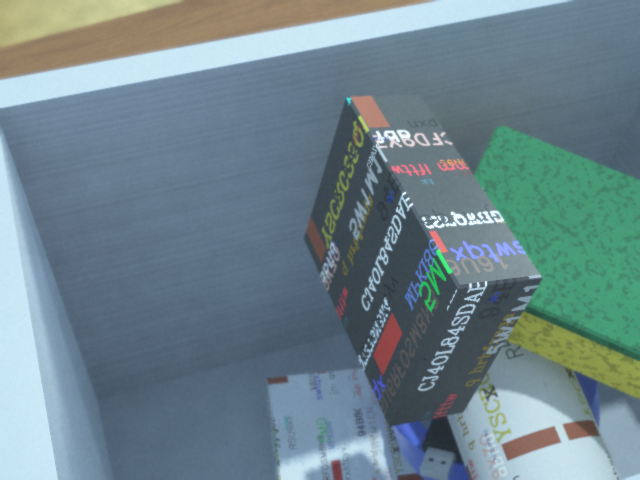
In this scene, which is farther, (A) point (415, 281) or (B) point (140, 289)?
(B) point (140, 289)

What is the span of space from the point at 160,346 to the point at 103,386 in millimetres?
41

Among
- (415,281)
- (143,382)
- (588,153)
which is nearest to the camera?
(415,281)

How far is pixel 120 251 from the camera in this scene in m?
0.365

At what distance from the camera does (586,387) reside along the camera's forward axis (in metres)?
0.381

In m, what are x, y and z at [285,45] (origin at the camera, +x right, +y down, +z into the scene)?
(-0.012, -0.069, 0.309)

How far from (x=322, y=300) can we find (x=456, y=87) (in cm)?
14.8

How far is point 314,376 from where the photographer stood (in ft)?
1.447

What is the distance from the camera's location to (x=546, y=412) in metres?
0.317

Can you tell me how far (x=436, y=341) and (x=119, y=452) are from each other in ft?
0.798

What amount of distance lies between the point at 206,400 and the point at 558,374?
8.08 inches

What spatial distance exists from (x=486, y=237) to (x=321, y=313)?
0.706ft

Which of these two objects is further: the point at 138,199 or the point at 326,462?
the point at 326,462

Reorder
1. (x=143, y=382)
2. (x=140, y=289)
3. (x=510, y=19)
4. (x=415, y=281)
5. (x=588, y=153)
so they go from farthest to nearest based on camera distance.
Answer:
1. (x=143, y=382)
2. (x=588, y=153)
3. (x=140, y=289)
4. (x=510, y=19)
5. (x=415, y=281)

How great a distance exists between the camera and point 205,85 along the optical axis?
30.6 centimetres

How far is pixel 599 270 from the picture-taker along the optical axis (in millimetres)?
310

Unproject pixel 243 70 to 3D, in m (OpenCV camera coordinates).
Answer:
(-0.027, -0.060, 0.306)

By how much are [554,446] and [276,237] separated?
0.153 meters

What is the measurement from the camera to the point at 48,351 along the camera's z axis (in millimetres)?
265

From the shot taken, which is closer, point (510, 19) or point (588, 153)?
point (510, 19)

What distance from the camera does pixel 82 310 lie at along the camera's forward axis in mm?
390

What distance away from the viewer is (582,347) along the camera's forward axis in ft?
1.003

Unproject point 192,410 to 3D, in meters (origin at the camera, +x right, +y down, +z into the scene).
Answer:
(-0.067, 0.090, 0.458)
